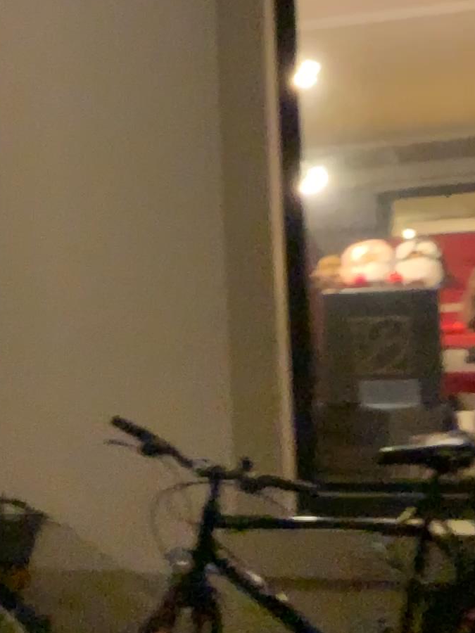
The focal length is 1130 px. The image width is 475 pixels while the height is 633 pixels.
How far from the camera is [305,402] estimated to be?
3725 millimetres

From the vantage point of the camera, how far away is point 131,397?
3.64 m

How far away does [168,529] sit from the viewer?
141 inches

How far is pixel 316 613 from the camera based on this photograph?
3.45m

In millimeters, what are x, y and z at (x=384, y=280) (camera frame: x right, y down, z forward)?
(472, -115, 3702)

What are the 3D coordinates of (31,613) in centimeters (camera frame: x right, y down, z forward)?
(-63, 91, 350)

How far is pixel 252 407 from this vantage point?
3543mm

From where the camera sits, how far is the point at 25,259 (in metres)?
3.73

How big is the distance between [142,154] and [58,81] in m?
0.40

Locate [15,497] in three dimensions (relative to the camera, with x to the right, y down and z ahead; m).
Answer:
(-0.74, 0.60, 3.75)

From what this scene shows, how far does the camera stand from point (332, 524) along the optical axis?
321 cm

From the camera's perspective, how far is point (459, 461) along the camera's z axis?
3564mm

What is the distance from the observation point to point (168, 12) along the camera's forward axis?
144 inches
